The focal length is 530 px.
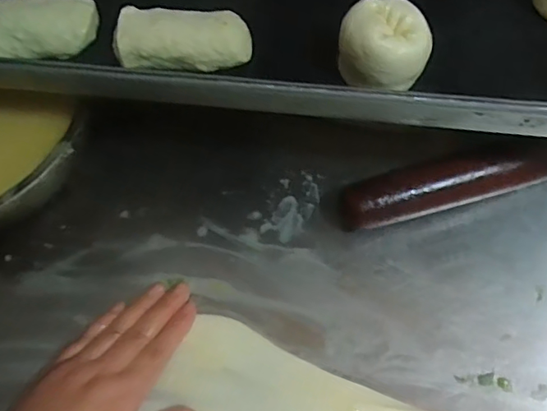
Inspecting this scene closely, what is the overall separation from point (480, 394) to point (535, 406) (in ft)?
0.118

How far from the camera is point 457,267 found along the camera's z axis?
40.7 cm

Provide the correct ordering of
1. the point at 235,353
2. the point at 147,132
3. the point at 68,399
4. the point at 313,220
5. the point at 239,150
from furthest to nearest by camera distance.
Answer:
the point at 239,150, the point at 147,132, the point at 313,220, the point at 235,353, the point at 68,399

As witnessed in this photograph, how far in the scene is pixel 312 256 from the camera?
16.67 inches

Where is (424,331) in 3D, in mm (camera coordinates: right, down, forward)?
(110, 92, 388)

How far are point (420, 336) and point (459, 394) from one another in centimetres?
4.5

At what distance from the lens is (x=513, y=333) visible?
14.98 inches

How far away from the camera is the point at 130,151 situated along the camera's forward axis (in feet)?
1.655

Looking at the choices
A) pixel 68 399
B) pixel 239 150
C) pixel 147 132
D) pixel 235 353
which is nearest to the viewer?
pixel 68 399

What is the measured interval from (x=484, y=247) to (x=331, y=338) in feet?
0.460

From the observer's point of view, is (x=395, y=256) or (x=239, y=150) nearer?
(x=395, y=256)

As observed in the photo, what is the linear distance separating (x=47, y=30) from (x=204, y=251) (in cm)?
19.9

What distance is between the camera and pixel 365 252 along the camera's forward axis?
0.418 metres

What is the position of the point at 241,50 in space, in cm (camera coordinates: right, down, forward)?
(-2.2, -11.0, 37.7)

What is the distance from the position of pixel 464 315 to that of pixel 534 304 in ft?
0.172

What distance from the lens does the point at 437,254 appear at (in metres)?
0.414

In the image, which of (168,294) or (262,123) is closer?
(168,294)

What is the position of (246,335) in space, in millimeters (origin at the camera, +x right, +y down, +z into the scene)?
(-19, 94, 393)

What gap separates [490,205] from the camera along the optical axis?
42.8cm

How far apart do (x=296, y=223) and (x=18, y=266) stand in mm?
234

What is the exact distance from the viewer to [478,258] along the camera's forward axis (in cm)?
40.8

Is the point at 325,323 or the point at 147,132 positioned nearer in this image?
the point at 325,323

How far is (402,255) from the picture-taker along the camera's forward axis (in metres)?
0.415
